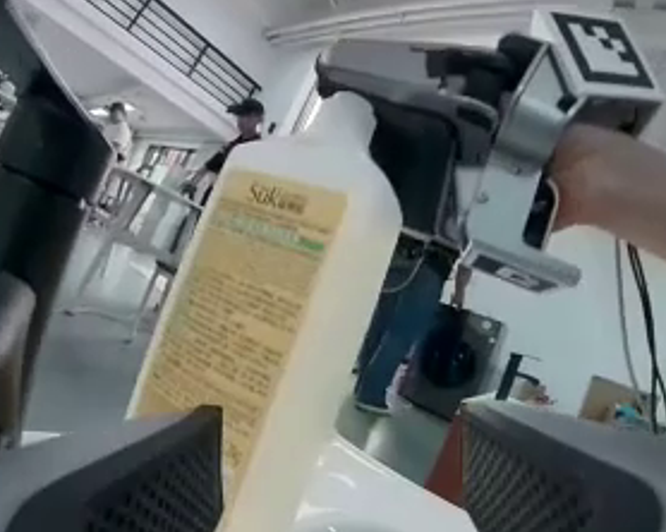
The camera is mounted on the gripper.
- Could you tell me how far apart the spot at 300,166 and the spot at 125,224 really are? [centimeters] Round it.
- About 184 cm.
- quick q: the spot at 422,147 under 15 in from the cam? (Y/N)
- Y.
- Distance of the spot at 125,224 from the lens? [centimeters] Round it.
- About 169 cm.
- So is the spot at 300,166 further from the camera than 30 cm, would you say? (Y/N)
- N.
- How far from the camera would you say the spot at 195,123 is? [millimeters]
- About 6027 mm.
